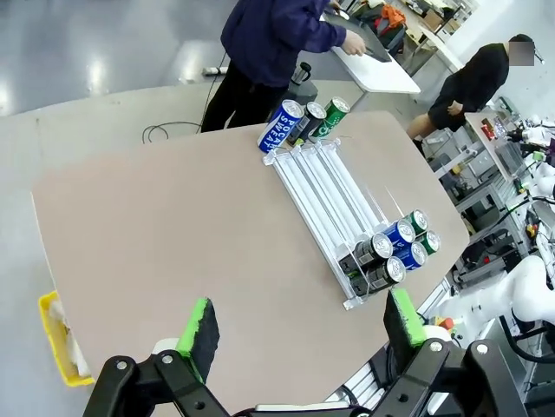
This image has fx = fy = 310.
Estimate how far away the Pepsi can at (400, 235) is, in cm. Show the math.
Actual span ≈ 5.5 cm
Edges: (393, 222), (407, 246)
Span in pixels = √((407 - 393)² + (246 - 222)²) = 28 px
Depth = focal length · actual span / span in pixels = 310 · 5.5 / 28 = 60.9 cm
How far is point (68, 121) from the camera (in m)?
1.430
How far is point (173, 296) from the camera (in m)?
0.484
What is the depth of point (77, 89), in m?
1.542
